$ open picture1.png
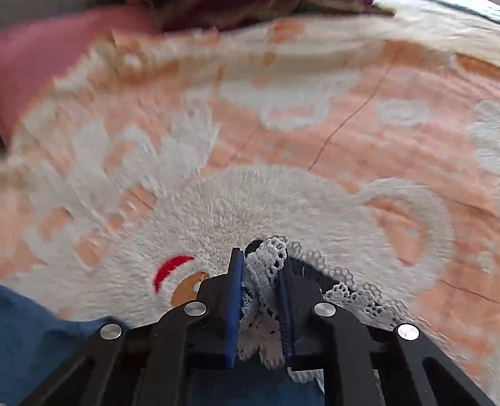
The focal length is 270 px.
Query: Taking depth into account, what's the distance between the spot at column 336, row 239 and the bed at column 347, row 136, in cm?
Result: About 12.0 centimetres.
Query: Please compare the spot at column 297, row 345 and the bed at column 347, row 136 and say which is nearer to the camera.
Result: The spot at column 297, row 345.
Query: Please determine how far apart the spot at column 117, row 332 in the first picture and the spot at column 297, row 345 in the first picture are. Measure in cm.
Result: About 5.4 centimetres.
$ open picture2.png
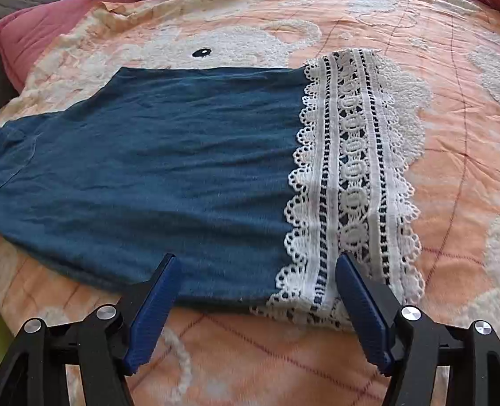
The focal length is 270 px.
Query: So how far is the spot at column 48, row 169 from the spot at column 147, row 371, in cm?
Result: About 23.0 centimetres.
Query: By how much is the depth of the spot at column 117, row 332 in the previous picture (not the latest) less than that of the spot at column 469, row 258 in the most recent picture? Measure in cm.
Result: 3.3 centimetres.
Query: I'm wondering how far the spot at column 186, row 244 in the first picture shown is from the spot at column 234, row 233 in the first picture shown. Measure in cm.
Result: About 4.4 centimetres.
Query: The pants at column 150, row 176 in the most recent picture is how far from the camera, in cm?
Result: About 17.5 centimetres.
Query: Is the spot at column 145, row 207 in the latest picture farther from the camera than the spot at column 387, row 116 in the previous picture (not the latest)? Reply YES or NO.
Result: NO.
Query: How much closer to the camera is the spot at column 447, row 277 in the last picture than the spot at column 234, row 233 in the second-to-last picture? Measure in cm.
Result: 12.4 centimetres.
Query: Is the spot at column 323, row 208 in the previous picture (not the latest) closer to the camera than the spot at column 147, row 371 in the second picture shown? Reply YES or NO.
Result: NO.
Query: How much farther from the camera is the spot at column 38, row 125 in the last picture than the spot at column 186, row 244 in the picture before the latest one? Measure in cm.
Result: 6.3 centimetres.
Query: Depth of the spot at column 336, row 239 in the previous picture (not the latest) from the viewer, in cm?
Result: About 20.5 centimetres.
